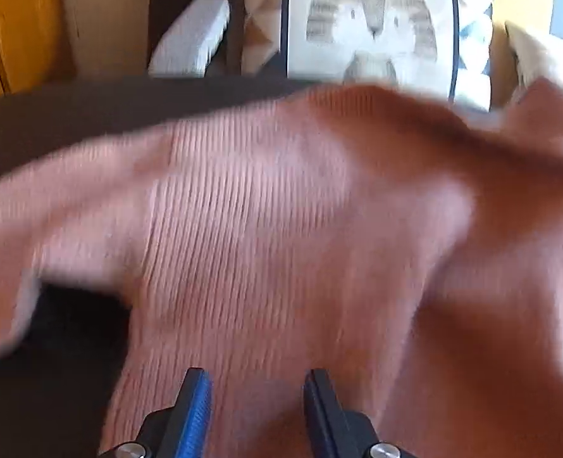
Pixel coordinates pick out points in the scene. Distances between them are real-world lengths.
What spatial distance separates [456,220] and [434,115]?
0.09 meters

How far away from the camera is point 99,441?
11.2 centimetres

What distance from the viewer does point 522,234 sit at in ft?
0.54

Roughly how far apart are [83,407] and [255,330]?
2.88 inches

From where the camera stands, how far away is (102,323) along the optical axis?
0.15 m

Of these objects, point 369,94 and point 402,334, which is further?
point 369,94

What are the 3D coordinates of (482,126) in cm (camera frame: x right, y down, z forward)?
(12.4, -6.6, 21.3)

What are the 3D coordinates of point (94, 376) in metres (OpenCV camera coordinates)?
(-0.072, 0.056, 0.131)

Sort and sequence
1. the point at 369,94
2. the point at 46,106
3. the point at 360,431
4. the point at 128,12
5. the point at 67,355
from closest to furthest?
the point at 360,431
the point at 67,355
the point at 369,94
the point at 46,106
the point at 128,12

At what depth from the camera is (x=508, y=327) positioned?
13.2 centimetres

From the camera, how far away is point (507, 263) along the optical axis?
0.15 m

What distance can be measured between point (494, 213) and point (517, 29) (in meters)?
0.76

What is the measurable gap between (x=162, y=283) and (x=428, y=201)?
13.0 cm

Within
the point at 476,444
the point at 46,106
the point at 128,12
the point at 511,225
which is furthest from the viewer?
the point at 128,12

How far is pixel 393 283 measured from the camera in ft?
0.49

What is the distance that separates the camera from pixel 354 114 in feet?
0.81

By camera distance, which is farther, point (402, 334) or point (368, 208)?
point (368, 208)

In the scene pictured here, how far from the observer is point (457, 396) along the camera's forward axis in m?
0.13

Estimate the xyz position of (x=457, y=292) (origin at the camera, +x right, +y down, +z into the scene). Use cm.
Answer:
(7.3, 2.5, 14.8)

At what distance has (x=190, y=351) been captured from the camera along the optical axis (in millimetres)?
129

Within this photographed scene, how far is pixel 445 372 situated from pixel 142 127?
24.1cm

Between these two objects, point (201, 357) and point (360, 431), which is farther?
point (201, 357)

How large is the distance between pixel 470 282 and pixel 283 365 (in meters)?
0.09
